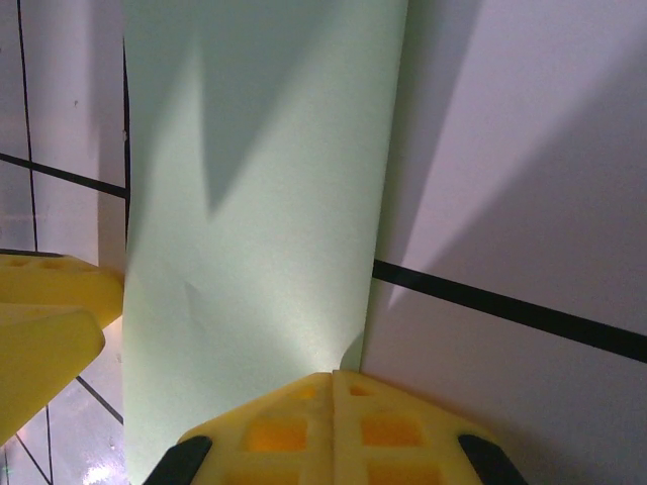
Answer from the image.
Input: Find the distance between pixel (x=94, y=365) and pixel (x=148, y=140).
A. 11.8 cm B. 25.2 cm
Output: A. 11.8 cm
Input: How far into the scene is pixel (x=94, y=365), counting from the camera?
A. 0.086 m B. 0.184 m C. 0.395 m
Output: B. 0.184 m
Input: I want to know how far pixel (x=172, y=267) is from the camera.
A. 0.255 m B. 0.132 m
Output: B. 0.132 m
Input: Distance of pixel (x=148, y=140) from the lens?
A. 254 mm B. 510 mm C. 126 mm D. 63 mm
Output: C. 126 mm
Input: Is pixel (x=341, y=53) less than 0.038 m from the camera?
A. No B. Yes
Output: A. No
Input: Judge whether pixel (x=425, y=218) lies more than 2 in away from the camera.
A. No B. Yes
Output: B. Yes
